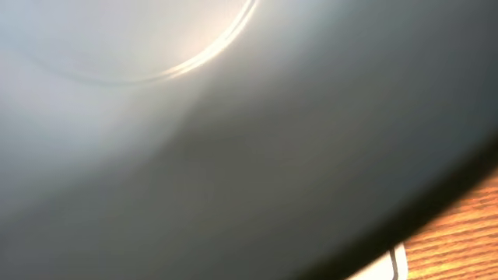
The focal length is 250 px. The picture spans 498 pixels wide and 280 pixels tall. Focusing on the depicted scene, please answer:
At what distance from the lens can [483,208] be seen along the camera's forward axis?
0.117 metres

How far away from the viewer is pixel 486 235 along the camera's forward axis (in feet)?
0.382

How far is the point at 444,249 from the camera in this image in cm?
11.6

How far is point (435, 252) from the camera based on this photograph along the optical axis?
115 millimetres

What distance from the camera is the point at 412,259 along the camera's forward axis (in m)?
0.116

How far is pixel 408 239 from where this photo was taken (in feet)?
0.374

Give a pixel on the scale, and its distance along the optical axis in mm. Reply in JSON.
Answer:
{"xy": [392, 265], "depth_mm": 100}
